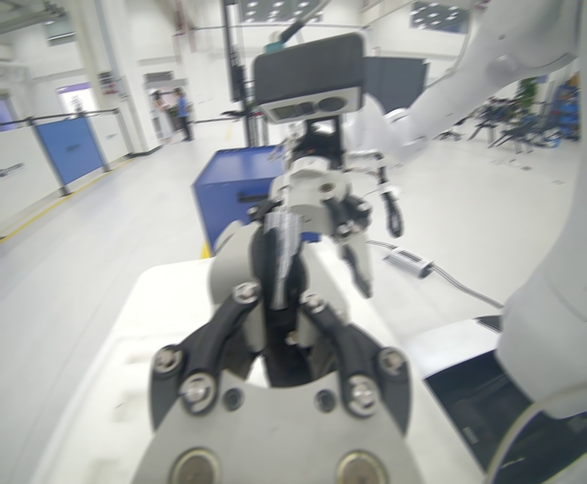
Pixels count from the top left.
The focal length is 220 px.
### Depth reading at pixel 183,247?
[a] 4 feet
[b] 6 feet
[b] 6 feet

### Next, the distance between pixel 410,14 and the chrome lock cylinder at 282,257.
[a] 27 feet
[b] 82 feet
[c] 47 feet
[a] 27 feet

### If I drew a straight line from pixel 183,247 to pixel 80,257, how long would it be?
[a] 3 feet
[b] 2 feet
[a] 3 feet

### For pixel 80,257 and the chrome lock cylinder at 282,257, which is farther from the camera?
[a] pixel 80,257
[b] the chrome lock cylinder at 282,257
[a] pixel 80,257

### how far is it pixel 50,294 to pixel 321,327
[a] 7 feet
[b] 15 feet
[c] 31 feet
[a] 7 feet

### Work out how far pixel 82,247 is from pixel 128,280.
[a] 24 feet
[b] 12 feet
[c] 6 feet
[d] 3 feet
[d] 3 feet

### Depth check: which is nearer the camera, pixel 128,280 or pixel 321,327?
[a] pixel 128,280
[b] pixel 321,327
[b] pixel 321,327

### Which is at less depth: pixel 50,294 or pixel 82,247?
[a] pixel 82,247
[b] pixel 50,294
[b] pixel 50,294

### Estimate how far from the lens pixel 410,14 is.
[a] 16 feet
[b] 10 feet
[a] 16 feet

